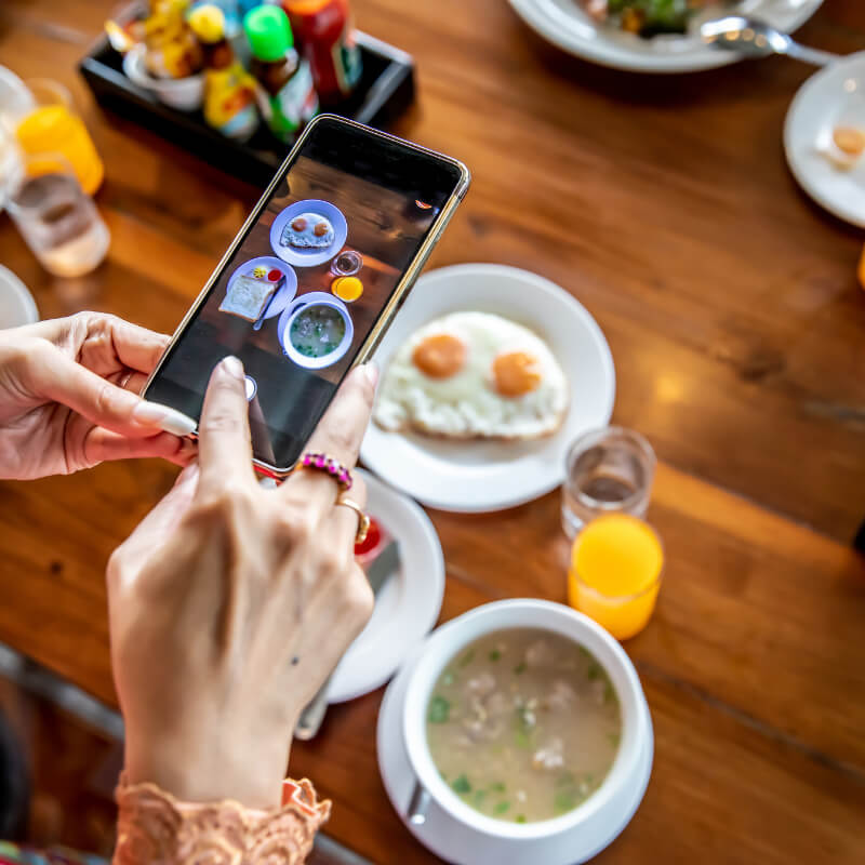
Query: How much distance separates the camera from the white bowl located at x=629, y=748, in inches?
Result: Maybe 33.7 in.
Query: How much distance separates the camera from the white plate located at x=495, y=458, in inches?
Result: Maybe 40.0 in.
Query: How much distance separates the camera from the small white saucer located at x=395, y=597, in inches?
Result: Maybe 38.1 in.
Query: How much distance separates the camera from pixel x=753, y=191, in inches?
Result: Maybe 43.6 in.
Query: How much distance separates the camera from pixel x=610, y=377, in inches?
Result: Maybe 39.9 in.
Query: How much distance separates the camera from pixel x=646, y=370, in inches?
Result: Maybe 41.1 in.
